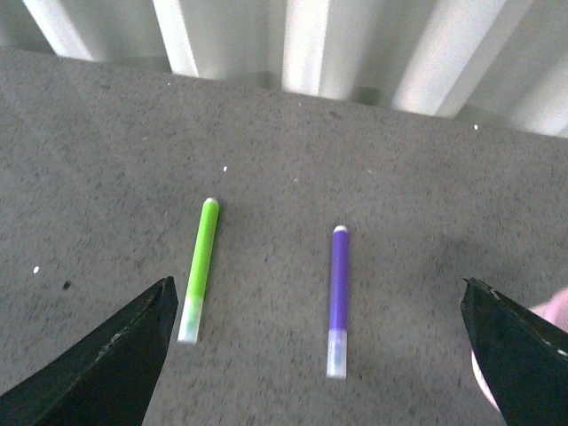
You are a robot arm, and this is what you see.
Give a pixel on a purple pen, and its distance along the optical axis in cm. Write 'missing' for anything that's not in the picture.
(338, 297), 30.5 centimeters
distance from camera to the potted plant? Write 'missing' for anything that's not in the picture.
missing
